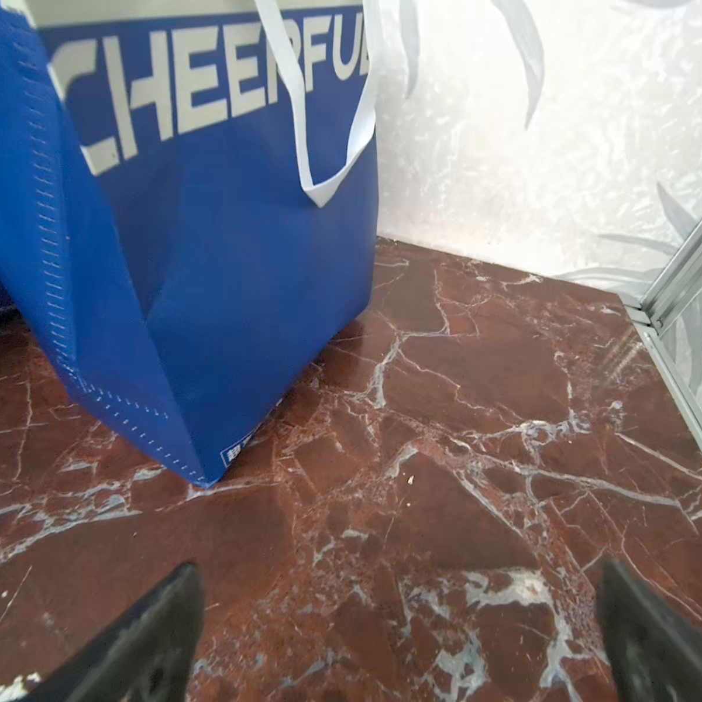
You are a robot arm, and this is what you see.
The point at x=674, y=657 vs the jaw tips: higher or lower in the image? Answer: lower
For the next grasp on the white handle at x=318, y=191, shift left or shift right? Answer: left
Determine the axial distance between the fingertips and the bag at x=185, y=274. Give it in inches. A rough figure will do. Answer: 3 in
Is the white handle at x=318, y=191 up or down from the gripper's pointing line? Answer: up
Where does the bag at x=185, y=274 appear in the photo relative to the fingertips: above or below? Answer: above
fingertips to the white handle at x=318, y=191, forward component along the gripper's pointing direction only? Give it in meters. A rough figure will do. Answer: 0.16 m
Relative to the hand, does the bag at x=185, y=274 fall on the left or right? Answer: left
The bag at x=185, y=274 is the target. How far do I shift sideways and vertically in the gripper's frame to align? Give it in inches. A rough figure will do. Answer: 3 in to the left, 2 in up
